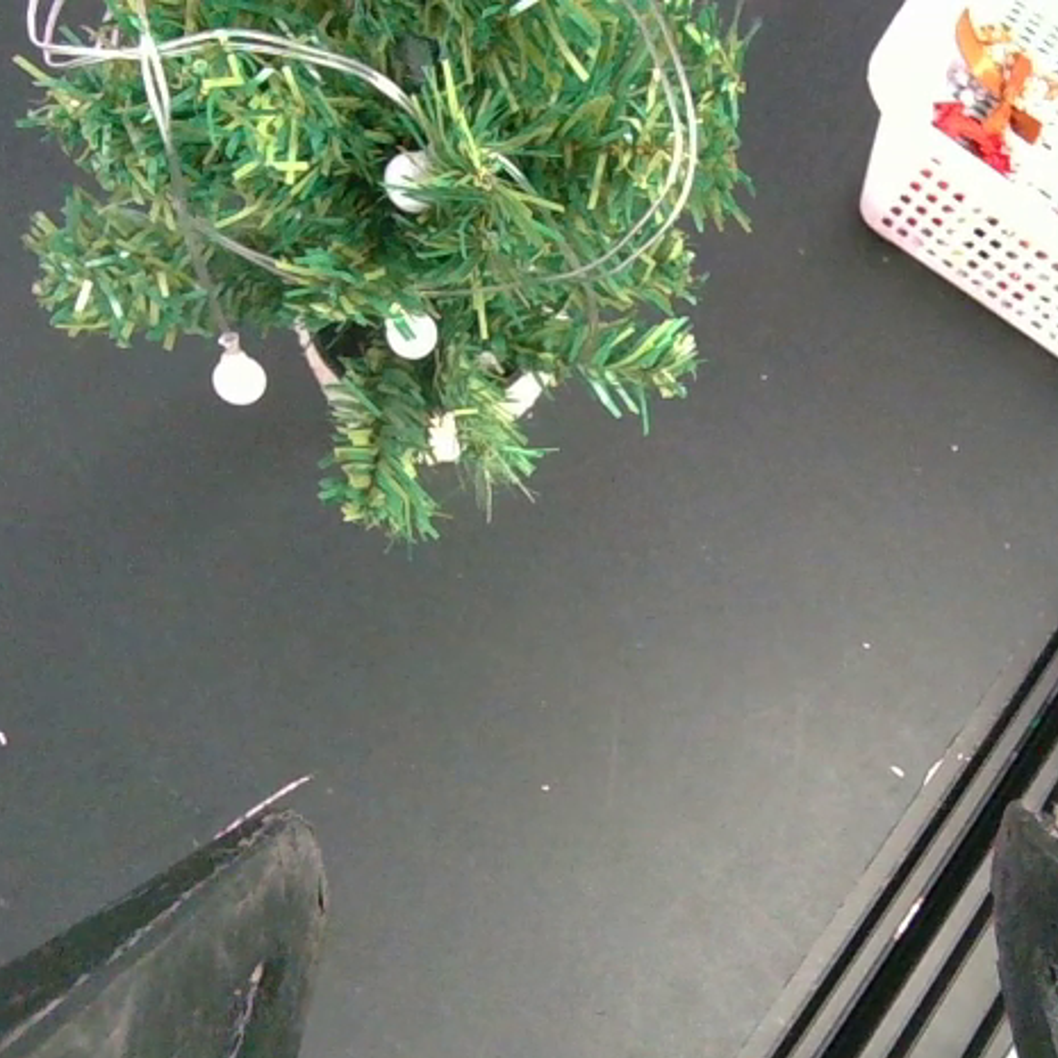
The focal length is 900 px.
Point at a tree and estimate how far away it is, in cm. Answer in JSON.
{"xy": [551, 130], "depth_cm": 22.6}
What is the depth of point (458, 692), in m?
0.395
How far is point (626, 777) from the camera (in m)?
0.402
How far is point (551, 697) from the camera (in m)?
0.405
